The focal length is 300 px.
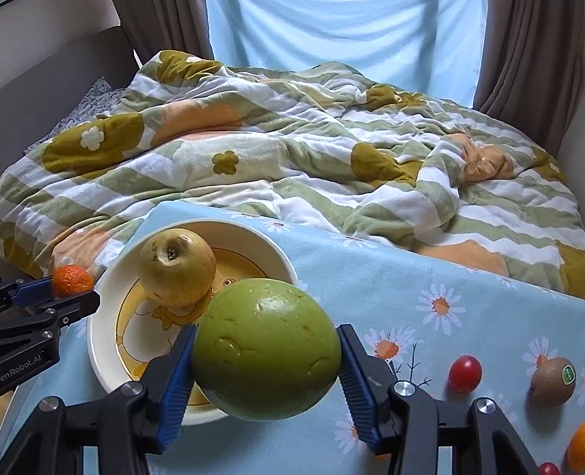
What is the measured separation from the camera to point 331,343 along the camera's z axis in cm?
9.4

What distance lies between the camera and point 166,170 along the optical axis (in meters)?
0.675

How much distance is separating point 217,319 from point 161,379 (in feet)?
0.088

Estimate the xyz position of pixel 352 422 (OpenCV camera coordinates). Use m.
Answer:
(0.051, 0.145, 0.197)

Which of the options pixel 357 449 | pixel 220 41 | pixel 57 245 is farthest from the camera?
pixel 220 41

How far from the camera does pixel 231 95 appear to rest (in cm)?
75.4

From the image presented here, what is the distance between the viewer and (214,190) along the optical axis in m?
0.667

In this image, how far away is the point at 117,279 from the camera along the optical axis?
26.1 centimetres

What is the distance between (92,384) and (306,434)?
0.679 ft

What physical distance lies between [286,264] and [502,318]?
9.40 inches

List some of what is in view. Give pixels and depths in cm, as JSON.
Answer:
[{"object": "green apple", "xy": [264, 355], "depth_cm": 8.2}]

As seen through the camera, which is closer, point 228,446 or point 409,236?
point 228,446

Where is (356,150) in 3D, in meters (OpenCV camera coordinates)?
(0.150, -0.202, 0.656)

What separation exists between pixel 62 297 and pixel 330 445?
0.236 metres

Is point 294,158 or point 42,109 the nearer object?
point 294,158

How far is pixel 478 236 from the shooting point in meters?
0.535

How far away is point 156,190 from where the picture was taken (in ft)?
2.217

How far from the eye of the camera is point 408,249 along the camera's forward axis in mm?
507
